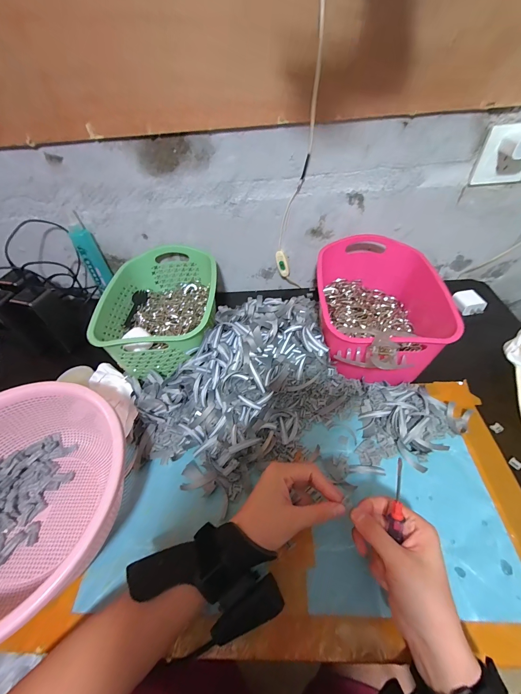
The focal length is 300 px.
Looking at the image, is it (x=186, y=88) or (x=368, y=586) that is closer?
(x=368, y=586)

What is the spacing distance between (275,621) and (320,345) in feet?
1.13

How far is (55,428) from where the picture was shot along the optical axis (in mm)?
462

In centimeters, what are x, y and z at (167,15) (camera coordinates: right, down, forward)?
(-11.9, -42.3, 37.7)

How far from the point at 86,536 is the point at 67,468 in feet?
0.62

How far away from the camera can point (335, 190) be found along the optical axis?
54.3cm

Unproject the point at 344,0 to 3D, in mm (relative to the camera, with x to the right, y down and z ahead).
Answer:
(101, -418, 356)

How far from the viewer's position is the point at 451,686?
227mm

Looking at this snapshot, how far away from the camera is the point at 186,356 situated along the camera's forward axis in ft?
1.57

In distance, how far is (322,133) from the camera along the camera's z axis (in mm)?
468

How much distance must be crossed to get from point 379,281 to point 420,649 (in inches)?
21.24

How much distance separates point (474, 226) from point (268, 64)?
480mm

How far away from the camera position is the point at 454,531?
0.35m

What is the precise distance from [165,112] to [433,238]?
0.54m

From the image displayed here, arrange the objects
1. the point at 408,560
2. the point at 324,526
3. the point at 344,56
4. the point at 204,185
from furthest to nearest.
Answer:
the point at 204,185
the point at 344,56
the point at 324,526
the point at 408,560

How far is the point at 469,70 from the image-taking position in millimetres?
411

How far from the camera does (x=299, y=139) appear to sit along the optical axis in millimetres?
481

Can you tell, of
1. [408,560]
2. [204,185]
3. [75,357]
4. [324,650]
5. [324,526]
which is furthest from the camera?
[75,357]

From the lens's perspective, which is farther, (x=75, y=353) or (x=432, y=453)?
(x=75, y=353)

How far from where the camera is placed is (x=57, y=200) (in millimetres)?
549

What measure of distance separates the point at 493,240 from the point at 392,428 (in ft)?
1.59

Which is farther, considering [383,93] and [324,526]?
[383,93]

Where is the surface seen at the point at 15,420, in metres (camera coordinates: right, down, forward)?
(-0.354, 0.106, 0.428)
